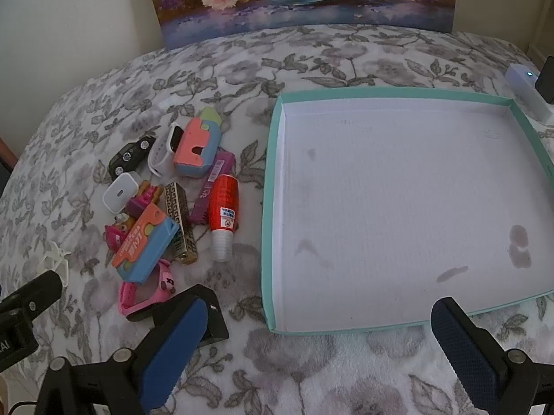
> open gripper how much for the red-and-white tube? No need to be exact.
about 1in
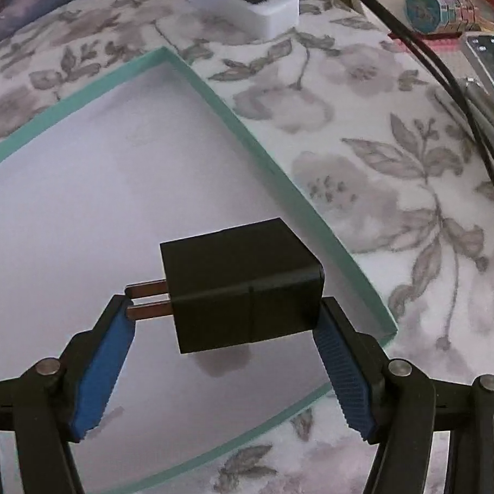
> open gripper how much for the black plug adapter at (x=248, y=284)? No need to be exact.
about 2in
